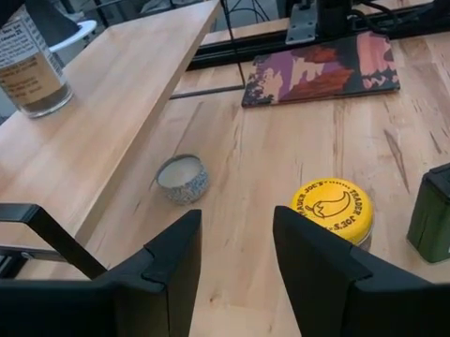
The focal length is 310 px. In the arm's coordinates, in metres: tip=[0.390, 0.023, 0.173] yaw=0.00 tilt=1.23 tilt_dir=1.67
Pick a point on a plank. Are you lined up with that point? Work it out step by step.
Plank: at (102, 103)
Going straight down, the gripper lands: below the picture
Offset right in the picture ≈ -0.125 m
Offset up in the picture ≈ 0.192 m
Picture right, in the arm's axes = (cos(yaw), sin(yaw)) = (cos(0.00), sin(0.00)) = (1.000, 0.000)
Picture up, in the arm's axes = (-sin(yaw), cos(yaw)) = (0.000, 1.000)
Move = offset right * picture right + offset up * picture up = -0.125 * (1.000, 0.000) + 0.192 * (0.000, 1.000) = (-0.125, 0.192) m
Target = tip + move = (0.390, 0.023) + (-0.125, 0.192) = (0.265, 0.215) m
Distance to move = sqrt((-0.125)^2 + 0.192^2) = 0.229 m
Lined up (within 0.02 m)? 0.229 >= 0.02, so no
